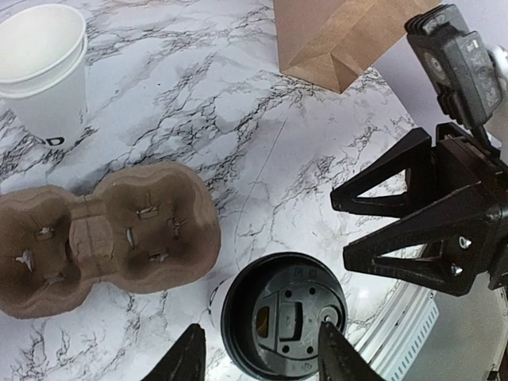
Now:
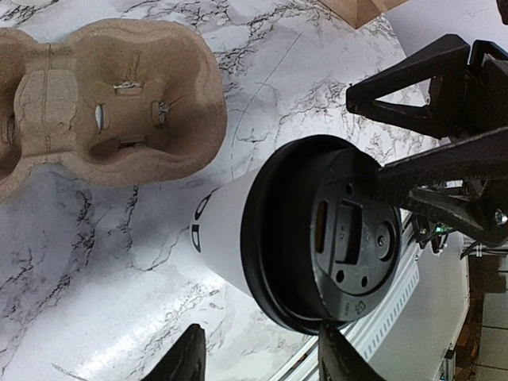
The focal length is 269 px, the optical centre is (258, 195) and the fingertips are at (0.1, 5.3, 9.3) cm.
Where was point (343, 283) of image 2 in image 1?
[289, 353]
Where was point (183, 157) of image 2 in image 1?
[193, 266]
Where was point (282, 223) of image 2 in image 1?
[241, 322]
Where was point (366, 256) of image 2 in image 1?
[309, 333]
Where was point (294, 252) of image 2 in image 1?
[248, 339]
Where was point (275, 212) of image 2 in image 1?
[238, 315]
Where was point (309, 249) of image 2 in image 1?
[252, 339]
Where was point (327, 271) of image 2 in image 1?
[273, 348]
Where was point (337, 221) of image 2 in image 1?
[279, 315]
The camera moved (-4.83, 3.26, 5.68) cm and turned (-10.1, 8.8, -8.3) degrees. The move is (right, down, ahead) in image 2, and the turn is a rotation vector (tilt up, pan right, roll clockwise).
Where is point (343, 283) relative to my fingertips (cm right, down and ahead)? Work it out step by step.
Match in image 1: (289, 353)
Lens distortion: large, but it mostly cancels out here
With the camera's turn undone = (289, 353) rotated by (10.1, -8.8, 8.3) degrees = (229, 294)
Parallax in x = 229 - 343 = -114 px
Pixels from centre = 229 - 258 = -29 px
Depth = (focal length * move right - pixels from centre * move ahead) / parallax = (269 * (-4.83) - (-29) * 5.68) / (-114) = (-1299.27 - (-164.72)) / (-114) = -1134.55 / (-114) = 10.0 cm
Right of the camera: about 3.4 cm
Down from the camera: about 3.5 cm
From the fingertips = (right, down, depth) - fingertips = (3.4, 3.5, 10.0) - (0.1, 5.3, 9.3) = (3.3, -1.8, 0.7) cm
Between the fingers? maybe
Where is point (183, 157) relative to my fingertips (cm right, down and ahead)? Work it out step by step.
Match in image 1: (193, 266)
Lens distortion: too large to triangulate
Depth by eye: about 14.7 cm
Right of the camera: about -4.3 cm
Down from the camera: about -2.2 cm
From the fingertips = (right, down, depth) - fingertips = (-4.3, -2.2, 14.7) - (0.1, 5.3, 9.3) = (-4.4, -7.5, 5.4) cm
Between the fingers? no
